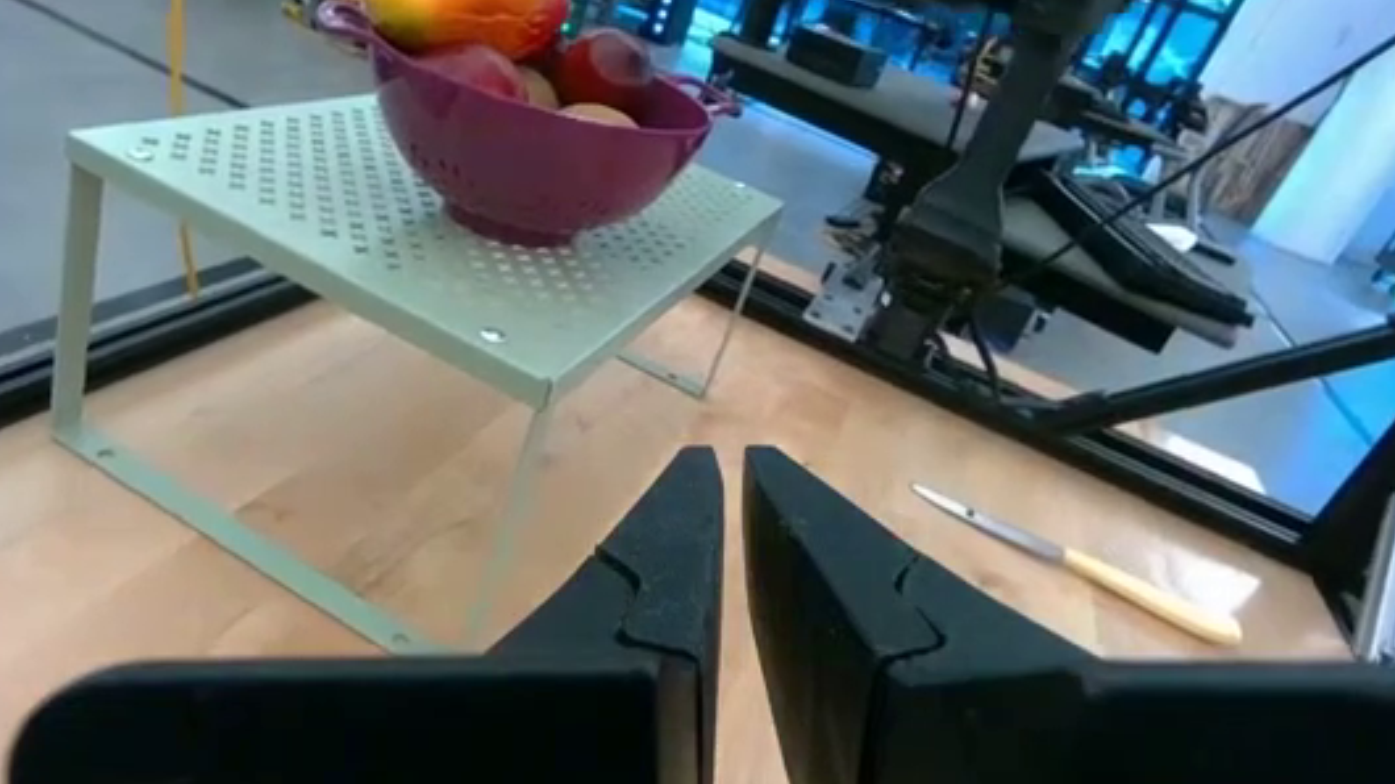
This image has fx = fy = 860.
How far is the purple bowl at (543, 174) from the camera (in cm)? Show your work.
Actual size ~ 11.6 cm
Edge pixels: (392, 135), (680, 171)
Apparent size = sqrt((680 - 392)**2 + (171 - 135)**2) = 290 px
Distance from the camera = focal length * actual size / apparent size = 860 * 11.6 / 290 = 34.4 cm
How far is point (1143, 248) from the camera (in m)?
1.038
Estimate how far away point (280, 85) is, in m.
3.502
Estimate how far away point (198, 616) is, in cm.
33.7
